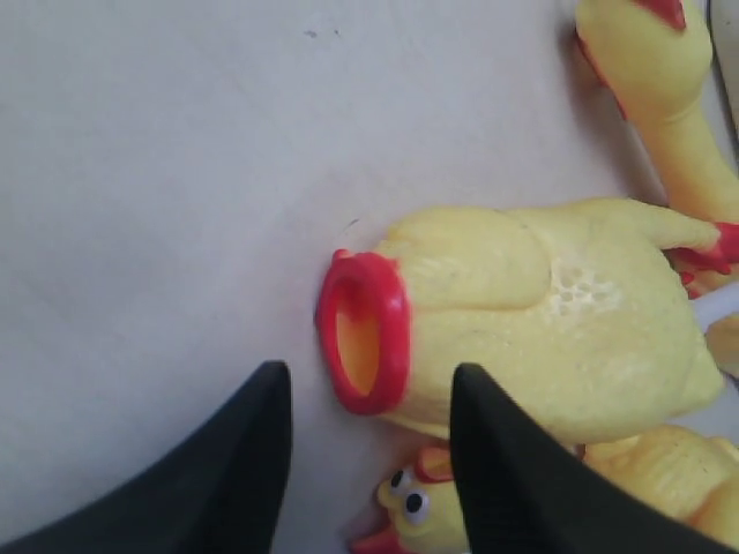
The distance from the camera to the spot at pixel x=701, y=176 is 259 millimetres.
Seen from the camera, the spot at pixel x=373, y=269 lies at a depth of 163 millimetres.
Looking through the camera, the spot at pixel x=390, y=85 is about 199 millimetres away.
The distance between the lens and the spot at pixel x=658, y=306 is 180 millimetres.
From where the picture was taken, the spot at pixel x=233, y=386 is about 179 millimetres away.
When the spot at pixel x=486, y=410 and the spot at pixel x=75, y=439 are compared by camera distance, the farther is the spot at pixel x=75, y=439.
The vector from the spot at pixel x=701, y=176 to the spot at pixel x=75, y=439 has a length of 265 millimetres.
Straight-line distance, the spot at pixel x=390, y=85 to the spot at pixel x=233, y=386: 114 millimetres.
